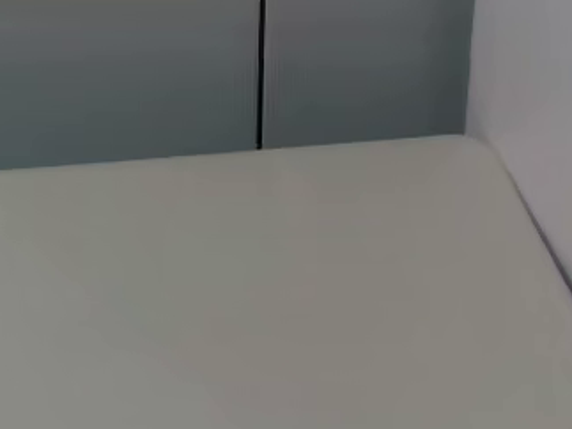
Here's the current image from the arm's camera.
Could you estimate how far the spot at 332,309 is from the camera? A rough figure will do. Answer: 656 millimetres
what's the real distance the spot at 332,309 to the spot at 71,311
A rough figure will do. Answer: 160 millimetres
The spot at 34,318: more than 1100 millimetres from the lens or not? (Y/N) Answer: N
